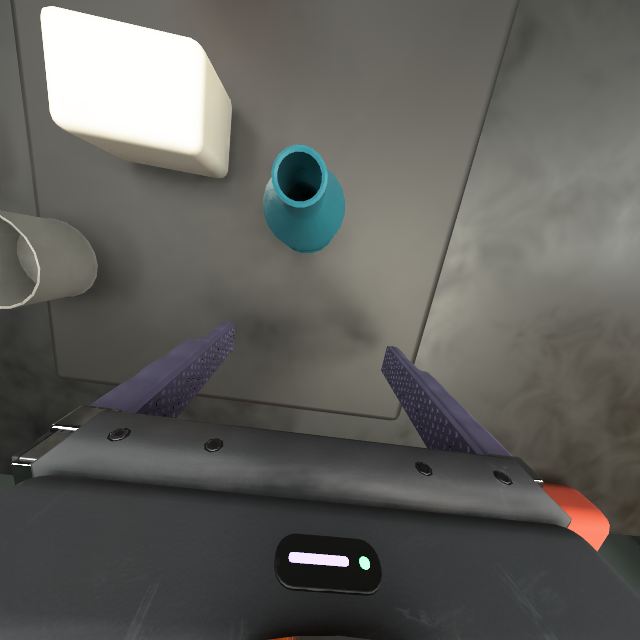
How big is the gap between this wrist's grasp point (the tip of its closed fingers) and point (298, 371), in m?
0.062

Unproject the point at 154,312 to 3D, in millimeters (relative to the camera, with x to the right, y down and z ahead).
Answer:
(-162, -7, 237)

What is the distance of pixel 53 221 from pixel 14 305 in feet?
0.250

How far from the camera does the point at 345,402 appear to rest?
0.270 metres

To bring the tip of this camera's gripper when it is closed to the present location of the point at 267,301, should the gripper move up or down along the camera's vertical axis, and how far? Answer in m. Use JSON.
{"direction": "up", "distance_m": 0.042}

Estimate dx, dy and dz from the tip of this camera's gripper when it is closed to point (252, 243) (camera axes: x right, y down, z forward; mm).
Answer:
(-55, -94, 16)

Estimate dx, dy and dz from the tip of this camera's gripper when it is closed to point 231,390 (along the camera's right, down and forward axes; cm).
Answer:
(-8.8, 5.3, 5.5)

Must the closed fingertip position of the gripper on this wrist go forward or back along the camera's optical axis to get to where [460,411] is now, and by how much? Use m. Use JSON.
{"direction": "back", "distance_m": 0.084}

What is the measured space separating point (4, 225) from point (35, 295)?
7.5 centimetres

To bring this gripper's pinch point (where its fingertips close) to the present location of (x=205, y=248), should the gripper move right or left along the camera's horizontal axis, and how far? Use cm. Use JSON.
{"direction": "left", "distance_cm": 9.8}

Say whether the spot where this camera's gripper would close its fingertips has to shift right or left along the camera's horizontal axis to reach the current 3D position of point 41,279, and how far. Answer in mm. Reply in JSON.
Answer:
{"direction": "left", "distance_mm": 199}

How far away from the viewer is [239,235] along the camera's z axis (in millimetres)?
221

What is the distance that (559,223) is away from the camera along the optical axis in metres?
0.251

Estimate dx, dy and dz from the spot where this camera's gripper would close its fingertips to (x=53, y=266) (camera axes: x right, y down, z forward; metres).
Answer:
(-0.196, -0.065, -0.022)

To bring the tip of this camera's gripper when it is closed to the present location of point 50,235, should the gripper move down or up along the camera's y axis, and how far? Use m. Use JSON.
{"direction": "up", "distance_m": 0.089}

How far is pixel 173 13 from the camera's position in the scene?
7.06 inches

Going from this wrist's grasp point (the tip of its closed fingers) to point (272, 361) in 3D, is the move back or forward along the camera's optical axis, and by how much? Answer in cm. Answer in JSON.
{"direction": "forward", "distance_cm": 4.7}

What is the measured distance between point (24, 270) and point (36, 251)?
0.082 m

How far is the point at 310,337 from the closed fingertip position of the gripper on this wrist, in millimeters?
42

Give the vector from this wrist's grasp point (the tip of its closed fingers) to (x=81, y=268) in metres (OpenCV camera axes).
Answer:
(-0.199, -0.068, 0.002)
